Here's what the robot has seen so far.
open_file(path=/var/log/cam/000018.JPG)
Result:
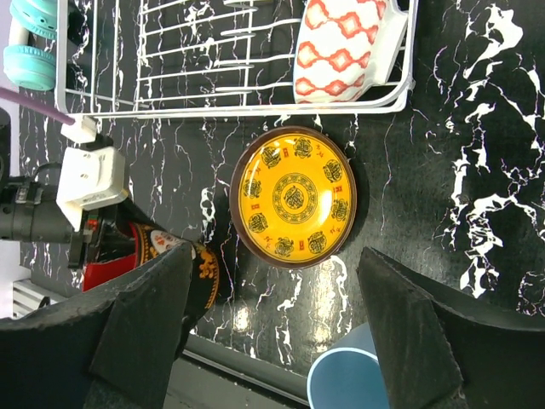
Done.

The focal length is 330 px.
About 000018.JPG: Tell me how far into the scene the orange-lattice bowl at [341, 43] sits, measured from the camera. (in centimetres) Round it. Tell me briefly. Somewhere near 21 cm.
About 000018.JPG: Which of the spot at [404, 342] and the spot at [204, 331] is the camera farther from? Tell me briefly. The spot at [204, 331] is further.
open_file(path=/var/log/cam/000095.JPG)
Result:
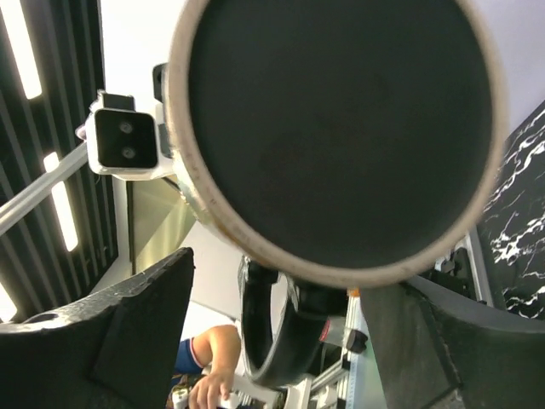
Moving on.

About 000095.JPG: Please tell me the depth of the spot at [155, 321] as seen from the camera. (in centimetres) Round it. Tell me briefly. The camera is 10 cm from the spot at [155, 321].
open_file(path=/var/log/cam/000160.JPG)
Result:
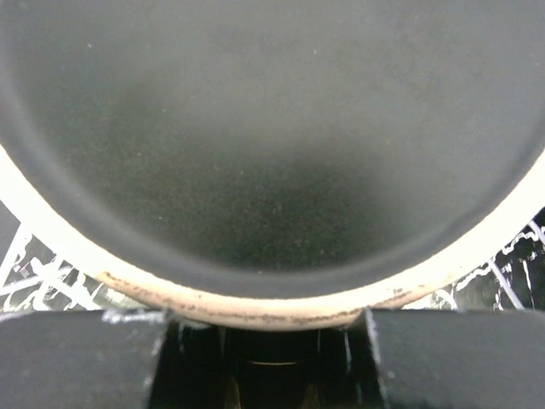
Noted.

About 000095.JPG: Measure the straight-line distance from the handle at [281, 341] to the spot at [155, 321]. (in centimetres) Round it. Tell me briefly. Around 4 cm, point to point.
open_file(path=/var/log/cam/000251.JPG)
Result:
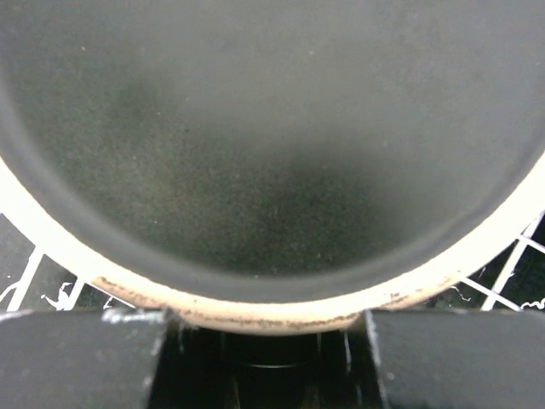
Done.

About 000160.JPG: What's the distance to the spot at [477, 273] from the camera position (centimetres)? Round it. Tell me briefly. Maybe 20 cm.
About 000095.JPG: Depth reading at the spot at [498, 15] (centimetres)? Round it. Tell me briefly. The camera is 56 cm from the spot at [498, 15].
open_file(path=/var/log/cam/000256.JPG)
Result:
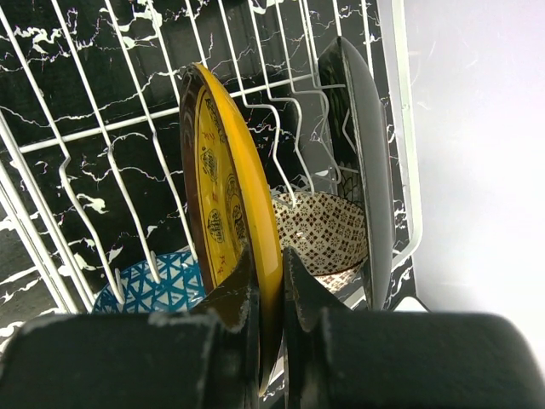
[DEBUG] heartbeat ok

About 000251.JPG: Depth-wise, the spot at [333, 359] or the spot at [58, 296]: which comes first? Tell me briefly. The nearer one is the spot at [333, 359].
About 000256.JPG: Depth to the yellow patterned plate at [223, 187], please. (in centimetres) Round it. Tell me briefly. About 19 cm from the camera.
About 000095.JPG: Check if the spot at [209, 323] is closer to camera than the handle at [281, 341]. Nope
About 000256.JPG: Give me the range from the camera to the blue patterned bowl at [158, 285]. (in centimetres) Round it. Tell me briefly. Roughly 25 cm from the viewpoint.
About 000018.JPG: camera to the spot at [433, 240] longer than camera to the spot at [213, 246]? Nope
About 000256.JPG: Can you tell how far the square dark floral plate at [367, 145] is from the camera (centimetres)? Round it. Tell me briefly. Somewhere near 21 cm.
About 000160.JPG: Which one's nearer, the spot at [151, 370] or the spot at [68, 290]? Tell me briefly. I'd say the spot at [151, 370].
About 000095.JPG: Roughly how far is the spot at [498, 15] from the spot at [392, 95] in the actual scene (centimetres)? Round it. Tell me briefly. About 64 cm apart.
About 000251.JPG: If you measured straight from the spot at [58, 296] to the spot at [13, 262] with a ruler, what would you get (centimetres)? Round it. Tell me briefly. approx 3 cm
